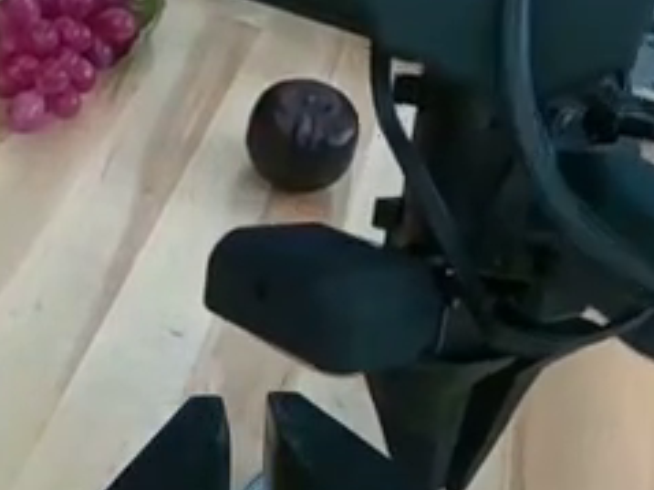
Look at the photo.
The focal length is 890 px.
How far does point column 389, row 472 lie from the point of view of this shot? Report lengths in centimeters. About 8.3 centimeters.
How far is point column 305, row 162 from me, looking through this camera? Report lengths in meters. About 0.446 meters.
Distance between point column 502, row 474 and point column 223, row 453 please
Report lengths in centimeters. About 31.3 centimeters.
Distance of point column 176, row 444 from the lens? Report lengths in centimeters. About 8.7 centimeters.
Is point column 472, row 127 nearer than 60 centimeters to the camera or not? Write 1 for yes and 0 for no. 1
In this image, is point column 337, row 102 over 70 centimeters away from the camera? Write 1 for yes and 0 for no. 0
